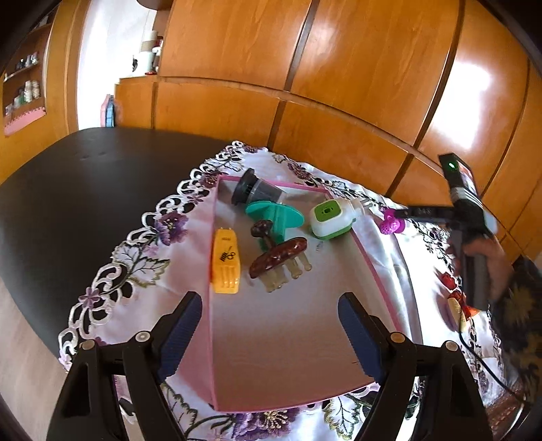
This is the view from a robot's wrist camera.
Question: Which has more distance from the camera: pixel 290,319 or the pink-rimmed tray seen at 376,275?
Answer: pink-rimmed tray seen at 376,275

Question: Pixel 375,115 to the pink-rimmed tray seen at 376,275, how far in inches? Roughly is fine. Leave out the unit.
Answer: 17

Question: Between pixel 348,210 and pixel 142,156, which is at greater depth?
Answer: pixel 142,156

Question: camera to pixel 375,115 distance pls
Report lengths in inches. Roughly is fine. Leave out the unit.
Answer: 16

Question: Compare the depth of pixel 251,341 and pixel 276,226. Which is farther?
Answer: pixel 276,226

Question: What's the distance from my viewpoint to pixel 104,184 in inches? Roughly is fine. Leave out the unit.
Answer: 11

